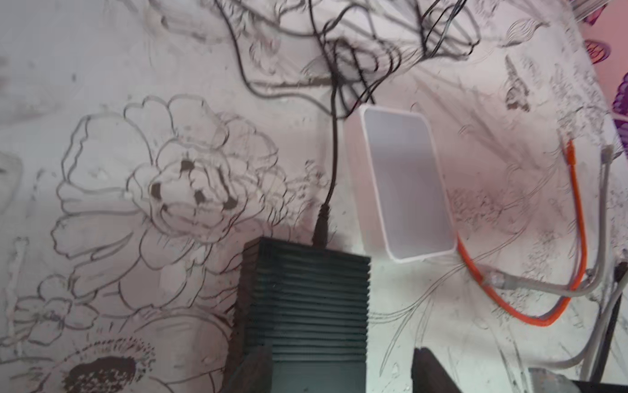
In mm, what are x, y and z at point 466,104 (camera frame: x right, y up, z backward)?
(164, 93, -311)

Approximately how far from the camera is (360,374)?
154 mm

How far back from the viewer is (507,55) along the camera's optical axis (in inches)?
15.45

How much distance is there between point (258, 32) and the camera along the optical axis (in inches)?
8.33

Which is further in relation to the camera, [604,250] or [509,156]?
[604,250]

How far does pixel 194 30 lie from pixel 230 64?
2.7cm

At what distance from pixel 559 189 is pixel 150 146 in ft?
1.451

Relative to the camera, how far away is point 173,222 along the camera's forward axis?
0.520ft

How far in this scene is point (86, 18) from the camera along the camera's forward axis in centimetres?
16.5

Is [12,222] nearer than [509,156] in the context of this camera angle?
Yes

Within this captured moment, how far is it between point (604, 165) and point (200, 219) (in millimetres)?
605

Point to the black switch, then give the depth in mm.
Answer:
(305, 292), 150 mm

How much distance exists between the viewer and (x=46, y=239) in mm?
136

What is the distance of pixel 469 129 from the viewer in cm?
30.1

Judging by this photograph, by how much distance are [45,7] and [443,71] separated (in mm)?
306

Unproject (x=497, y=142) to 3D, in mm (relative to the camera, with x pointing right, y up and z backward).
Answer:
(205, 57, -321)

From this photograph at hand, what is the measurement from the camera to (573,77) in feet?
1.645

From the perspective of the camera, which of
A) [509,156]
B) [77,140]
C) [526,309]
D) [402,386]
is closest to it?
[77,140]
